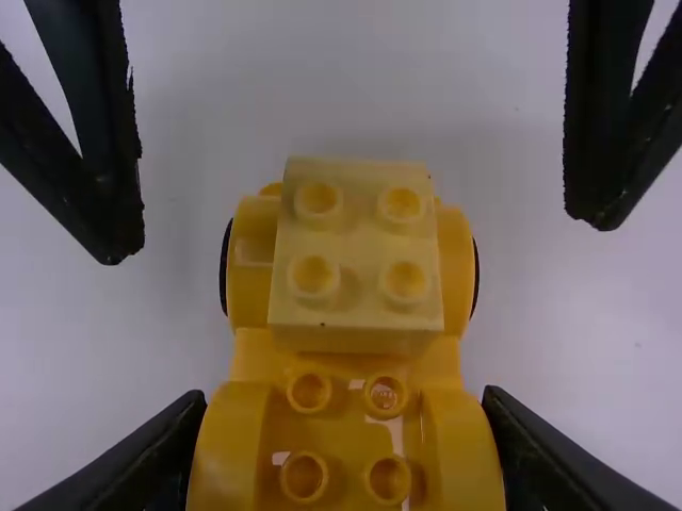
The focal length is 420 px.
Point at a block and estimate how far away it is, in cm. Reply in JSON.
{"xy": [356, 266], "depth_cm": 7.9}
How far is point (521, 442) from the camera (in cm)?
7.3
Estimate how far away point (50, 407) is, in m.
0.10
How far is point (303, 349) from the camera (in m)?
0.09
